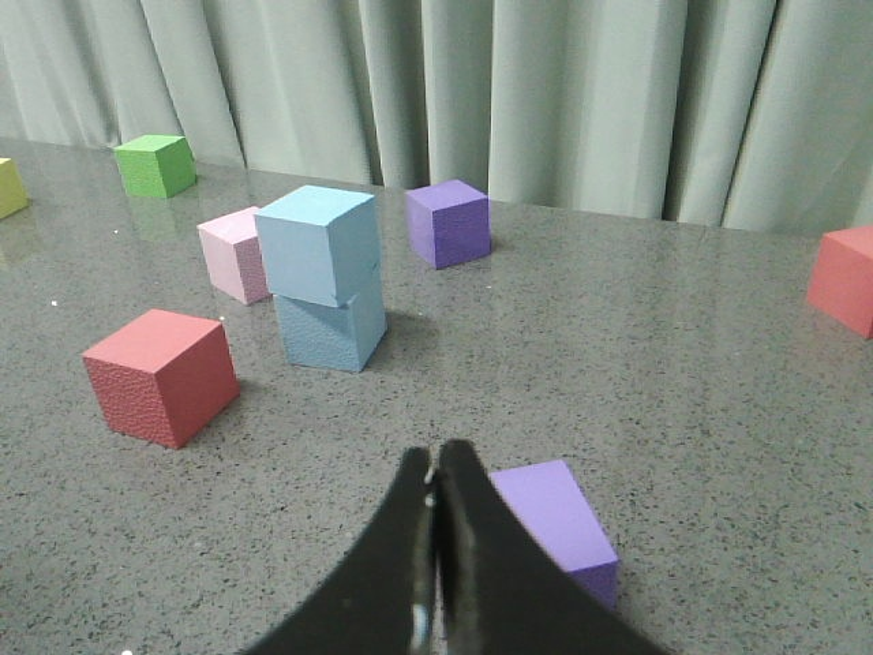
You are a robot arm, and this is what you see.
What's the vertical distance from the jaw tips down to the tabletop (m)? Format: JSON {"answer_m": 0.198}
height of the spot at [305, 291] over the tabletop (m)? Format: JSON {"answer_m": 0.067}
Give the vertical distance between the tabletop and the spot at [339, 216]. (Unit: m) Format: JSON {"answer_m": 0.119}
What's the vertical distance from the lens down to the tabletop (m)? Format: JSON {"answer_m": 0.285}
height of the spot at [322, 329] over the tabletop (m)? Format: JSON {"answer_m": 0.035}
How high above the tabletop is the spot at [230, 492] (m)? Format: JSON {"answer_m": 0.000}
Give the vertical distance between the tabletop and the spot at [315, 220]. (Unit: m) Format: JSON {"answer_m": 0.120}
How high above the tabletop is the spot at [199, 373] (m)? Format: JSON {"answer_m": 0.038}
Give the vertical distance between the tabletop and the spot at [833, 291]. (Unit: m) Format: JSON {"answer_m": 0.020}
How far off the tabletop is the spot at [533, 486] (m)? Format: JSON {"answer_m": 0.060}
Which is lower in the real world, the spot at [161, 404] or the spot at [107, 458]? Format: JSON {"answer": "spot at [107, 458]"}
